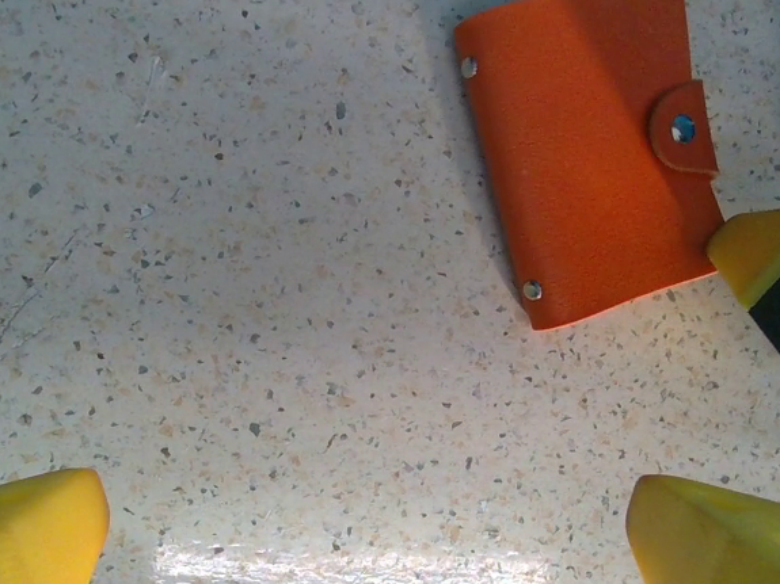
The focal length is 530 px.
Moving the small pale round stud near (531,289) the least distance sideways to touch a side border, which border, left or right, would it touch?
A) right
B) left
A
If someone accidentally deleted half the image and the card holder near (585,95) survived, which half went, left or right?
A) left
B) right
A
